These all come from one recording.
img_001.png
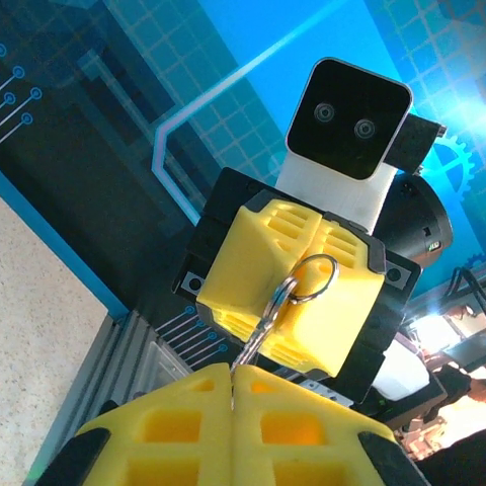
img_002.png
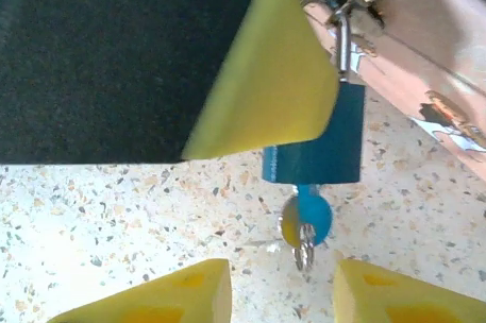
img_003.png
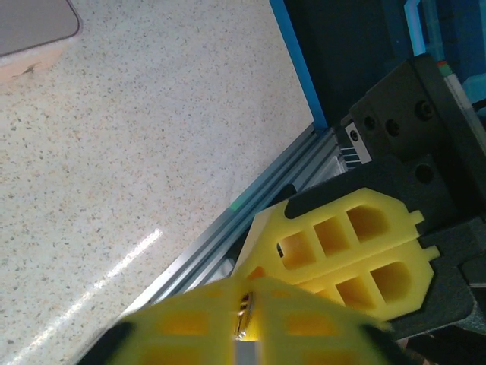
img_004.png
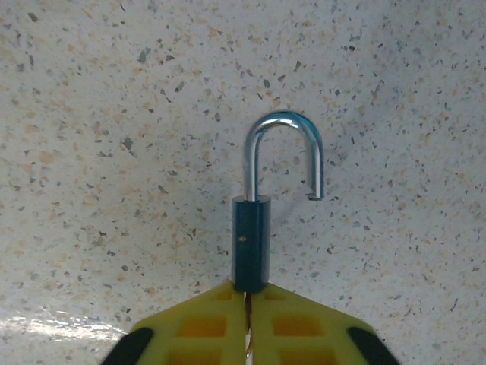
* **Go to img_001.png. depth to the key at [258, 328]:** 9.8 cm
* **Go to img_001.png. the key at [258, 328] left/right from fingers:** 0.6 cm to the right
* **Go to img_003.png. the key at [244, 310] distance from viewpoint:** 9.3 cm
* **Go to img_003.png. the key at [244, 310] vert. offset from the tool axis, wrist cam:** 0.6 cm down
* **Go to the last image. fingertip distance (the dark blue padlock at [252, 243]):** 2.4 cm
